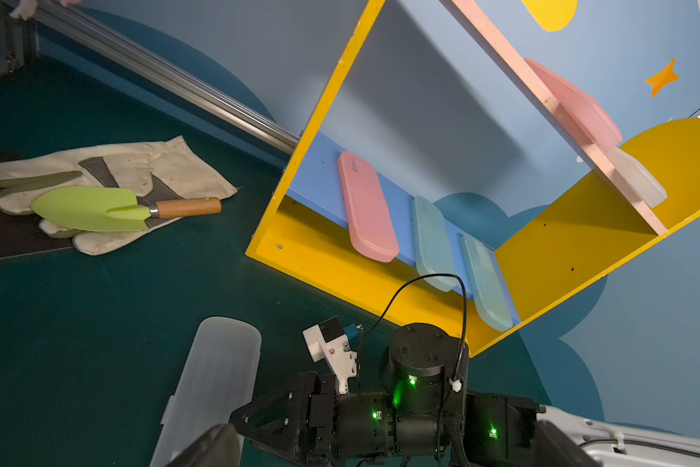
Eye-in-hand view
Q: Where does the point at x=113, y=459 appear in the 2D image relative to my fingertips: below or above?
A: below
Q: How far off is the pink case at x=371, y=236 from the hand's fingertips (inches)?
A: 12.7
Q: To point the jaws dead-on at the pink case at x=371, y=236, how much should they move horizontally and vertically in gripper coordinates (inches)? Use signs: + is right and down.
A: -0.7, 2.8
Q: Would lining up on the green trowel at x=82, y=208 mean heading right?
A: no
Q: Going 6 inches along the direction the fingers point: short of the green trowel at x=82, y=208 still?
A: yes
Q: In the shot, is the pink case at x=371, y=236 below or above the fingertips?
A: above
